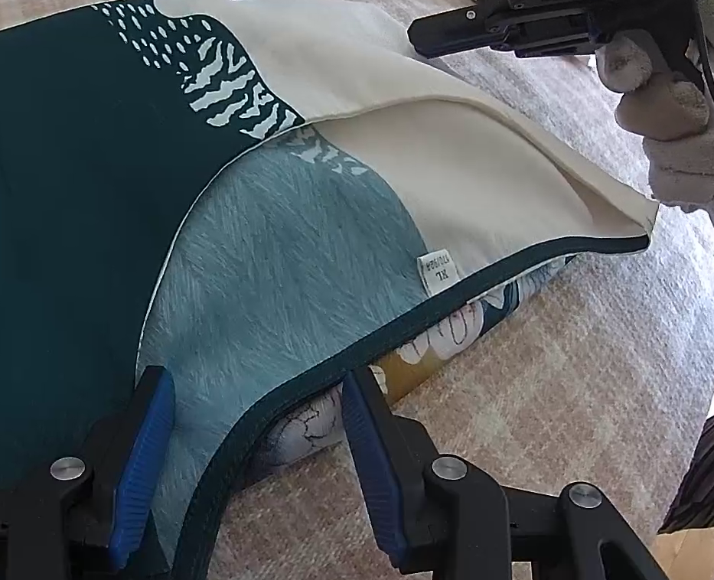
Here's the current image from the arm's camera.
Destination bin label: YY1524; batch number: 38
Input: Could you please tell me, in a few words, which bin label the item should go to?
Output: Bin YY1524
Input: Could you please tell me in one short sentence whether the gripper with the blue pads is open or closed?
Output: The gripper is open.
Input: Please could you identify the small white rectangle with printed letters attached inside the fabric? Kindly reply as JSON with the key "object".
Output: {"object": "size label"}
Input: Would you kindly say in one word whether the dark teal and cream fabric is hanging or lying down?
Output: Lying
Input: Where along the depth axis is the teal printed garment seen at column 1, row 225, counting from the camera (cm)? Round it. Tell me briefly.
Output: Estimated at 11 centimetres.
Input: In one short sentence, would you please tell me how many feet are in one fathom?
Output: There are six feet in one fathom.
